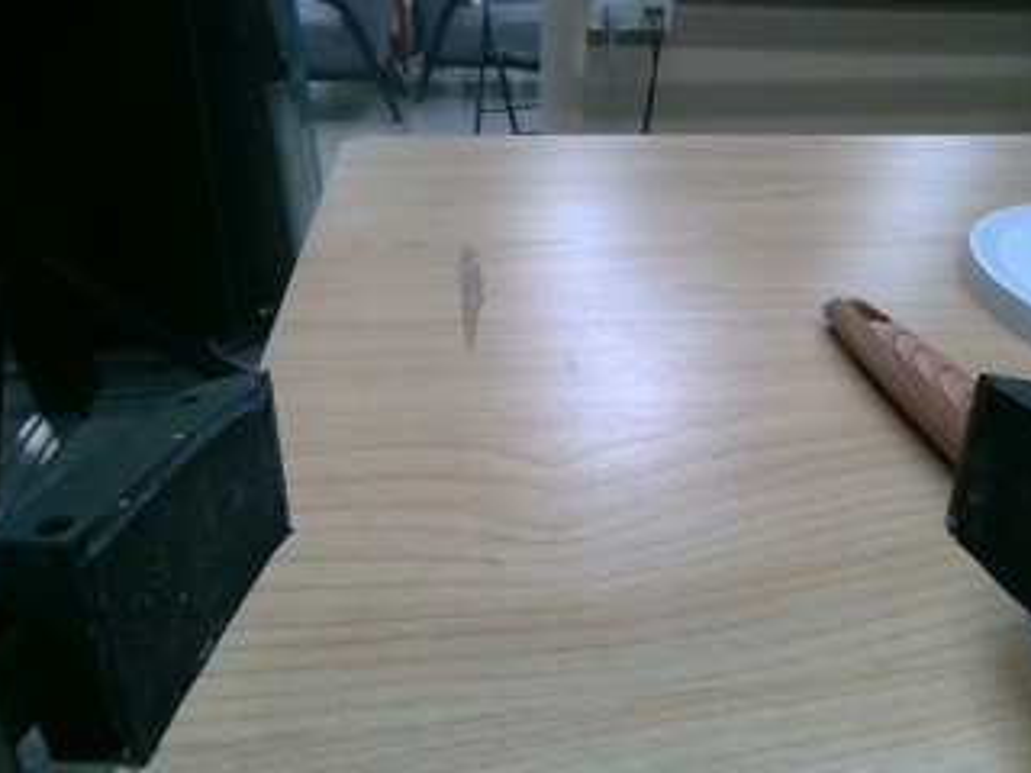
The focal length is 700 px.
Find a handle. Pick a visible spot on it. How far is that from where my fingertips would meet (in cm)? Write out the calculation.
Where the fingertips would meet: at (606, 399), depth ~ 11.2 cm
Handle: at (923, 378), depth ~ 21.4 cm
Ahead = object depth - fingertip depth = 21.4 - 11.2 = 10.2 cm
Right of the fingertips ~ 10.6 cm
Down from the fingertips ~ -0.5 cm
Total distance = sqrt(ahead**2 + right**2 + down**2) = sqrt(10.2**2 + 10.6**2 + (-0.5)**2) = 14.7 cm
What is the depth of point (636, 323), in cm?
26.7
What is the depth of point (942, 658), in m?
0.150
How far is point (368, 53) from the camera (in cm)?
288.8
